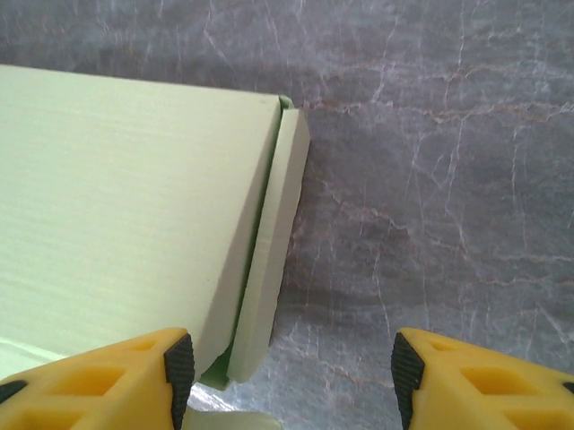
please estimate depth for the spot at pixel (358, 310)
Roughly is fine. Maybe 15 centimetres.
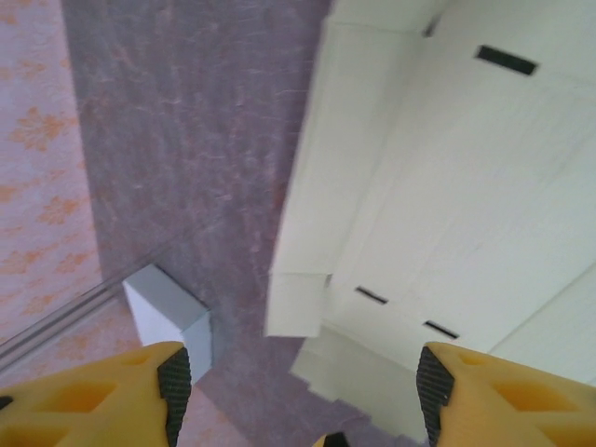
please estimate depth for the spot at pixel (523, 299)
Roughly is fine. Maybe 18 centimetres.
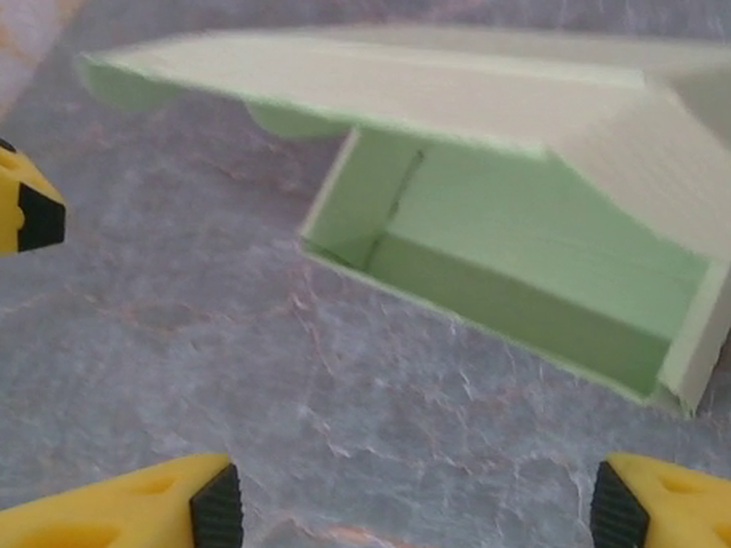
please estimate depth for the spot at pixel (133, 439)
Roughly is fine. Maybe 32 centimetres.
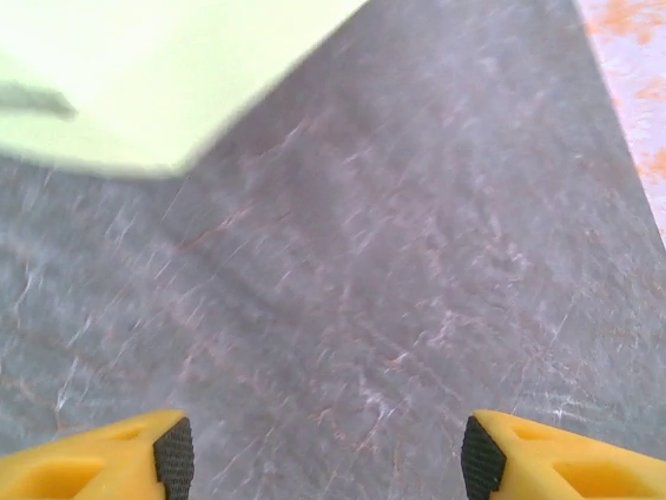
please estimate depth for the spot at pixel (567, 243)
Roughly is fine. Maybe 37 centimetres.
